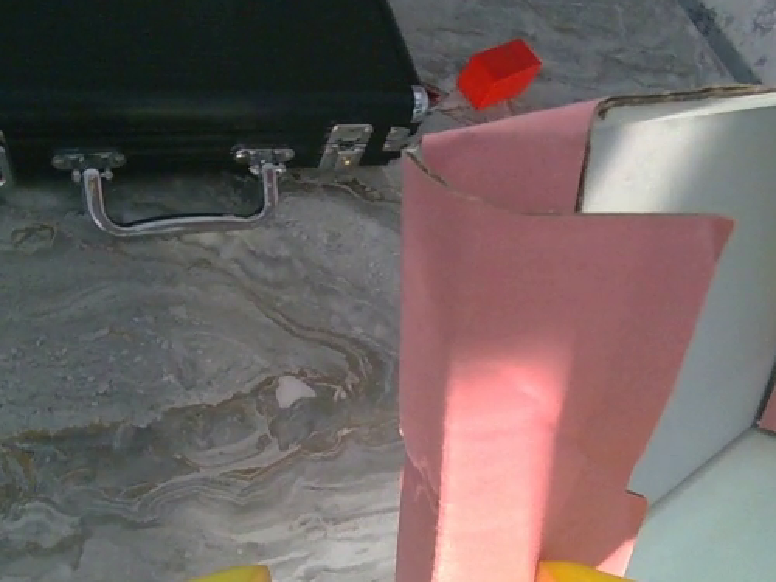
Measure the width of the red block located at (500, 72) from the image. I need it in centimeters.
3.9
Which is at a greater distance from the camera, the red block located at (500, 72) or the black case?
red block
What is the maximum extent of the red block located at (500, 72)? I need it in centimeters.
6.9
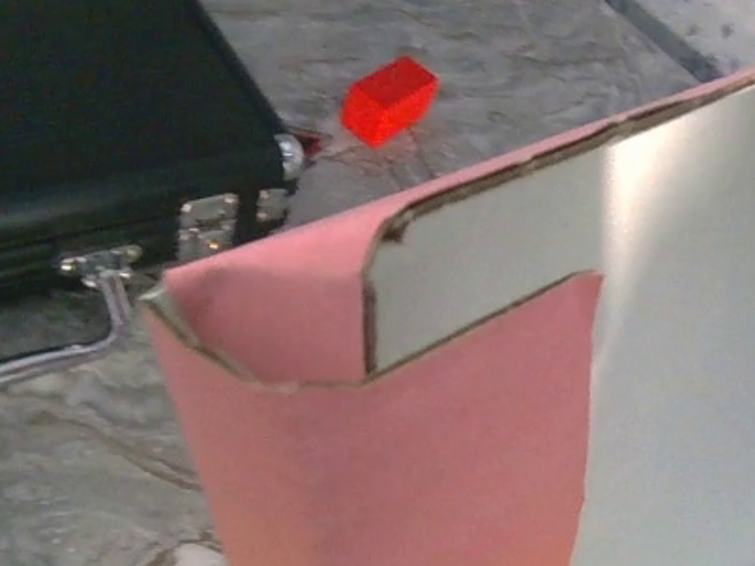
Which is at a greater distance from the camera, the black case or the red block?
red block
